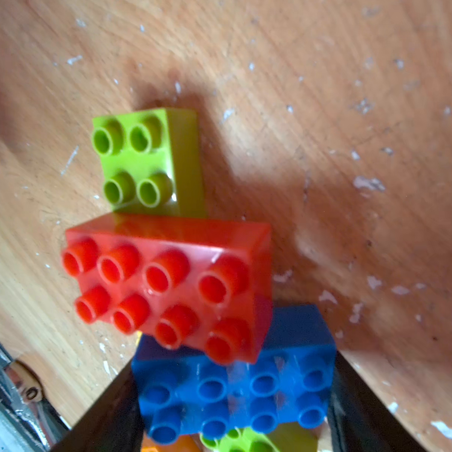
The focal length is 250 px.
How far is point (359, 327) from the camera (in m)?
0.095
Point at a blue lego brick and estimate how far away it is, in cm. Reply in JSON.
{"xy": [197, 396], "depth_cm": 8.2}
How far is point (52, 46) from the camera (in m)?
0.110
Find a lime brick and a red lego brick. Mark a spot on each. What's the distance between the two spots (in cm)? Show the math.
Lime brick: at (144, 143), depth ≈ 8.4 cm
Red lego brick: at (174, 278), depth ≈ 6.8 cm
Offset across the image ≈ 4.1 cm
Depth offset = 8.4 - 6.8 = 1.6 cm
Distance = √(offset across the image² + depth offset²) = √(4.1² + 1.6²) = 4.4 cm
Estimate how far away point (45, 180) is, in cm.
13.8
